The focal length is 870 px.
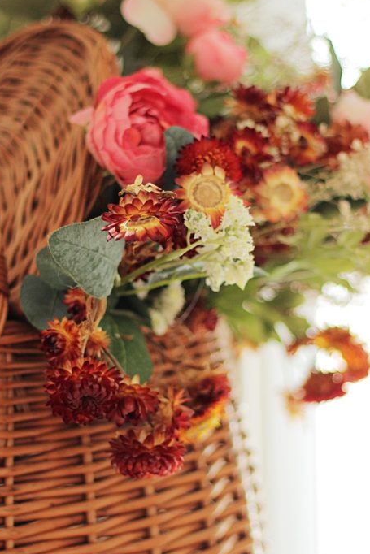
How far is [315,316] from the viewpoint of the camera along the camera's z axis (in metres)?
1.08

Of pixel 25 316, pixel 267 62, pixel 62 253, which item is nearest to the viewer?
pixel 62 253

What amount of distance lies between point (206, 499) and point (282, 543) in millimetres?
503

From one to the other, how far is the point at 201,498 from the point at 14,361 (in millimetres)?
173

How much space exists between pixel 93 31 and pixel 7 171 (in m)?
0.14

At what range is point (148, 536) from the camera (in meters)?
0.61

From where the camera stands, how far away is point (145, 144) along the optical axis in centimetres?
58

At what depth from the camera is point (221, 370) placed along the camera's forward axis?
0.66 m

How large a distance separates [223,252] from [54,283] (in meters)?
0.12

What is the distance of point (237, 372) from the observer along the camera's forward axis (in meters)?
1.17

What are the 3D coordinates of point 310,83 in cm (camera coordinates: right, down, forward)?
(12, -18, 83)

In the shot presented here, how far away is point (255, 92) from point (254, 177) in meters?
0.10

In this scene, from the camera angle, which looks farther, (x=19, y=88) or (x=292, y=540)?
(x=292, y=540)

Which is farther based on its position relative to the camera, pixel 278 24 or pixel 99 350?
pixel 278 24

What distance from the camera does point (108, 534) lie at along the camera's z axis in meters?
0.59

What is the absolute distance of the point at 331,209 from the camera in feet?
2.47

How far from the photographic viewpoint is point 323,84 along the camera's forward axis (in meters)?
0.82

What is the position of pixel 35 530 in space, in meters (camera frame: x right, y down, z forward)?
(-0.10, 0.16, 0.56)

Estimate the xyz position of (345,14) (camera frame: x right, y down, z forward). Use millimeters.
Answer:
(172, -282, 934)

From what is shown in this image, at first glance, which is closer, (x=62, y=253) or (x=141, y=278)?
(x=62, y=253)

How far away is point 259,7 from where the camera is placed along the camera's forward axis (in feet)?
3.50

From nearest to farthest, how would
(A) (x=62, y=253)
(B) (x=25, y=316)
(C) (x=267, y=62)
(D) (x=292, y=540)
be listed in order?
(A) (x=62, y=253), (B) (x=25, y=316), (C) (x=267, y=62), (D) (x=292, y=540)

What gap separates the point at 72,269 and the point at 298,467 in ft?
2.29
